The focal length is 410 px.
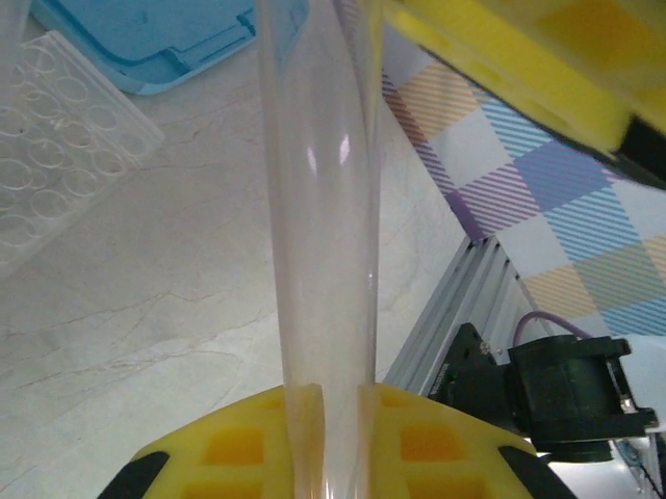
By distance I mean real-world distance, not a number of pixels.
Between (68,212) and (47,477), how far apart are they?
117 millimetres

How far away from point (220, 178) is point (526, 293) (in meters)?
0.520

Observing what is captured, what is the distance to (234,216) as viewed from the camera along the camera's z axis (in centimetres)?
29.5

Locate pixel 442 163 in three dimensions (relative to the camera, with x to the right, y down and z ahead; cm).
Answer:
(17.6, -13.3, 62.2)

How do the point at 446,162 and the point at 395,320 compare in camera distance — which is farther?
the point at 446,162

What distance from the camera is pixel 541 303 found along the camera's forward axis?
2.103ft

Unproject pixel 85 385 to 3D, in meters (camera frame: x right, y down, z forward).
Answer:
(-0.117, 0.065, 0.196)

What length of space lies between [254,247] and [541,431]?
0.247m

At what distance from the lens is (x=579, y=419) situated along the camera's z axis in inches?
10.96

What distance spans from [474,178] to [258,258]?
1.401 feet

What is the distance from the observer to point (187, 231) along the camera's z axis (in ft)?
0.869

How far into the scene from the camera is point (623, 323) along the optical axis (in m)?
0.590

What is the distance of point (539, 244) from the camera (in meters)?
0.603

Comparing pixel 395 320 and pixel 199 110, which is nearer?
pixel 199 110

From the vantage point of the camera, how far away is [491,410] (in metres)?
0.332

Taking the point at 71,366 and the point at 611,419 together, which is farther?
the point at 611,419

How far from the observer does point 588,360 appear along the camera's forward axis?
0.952 feet
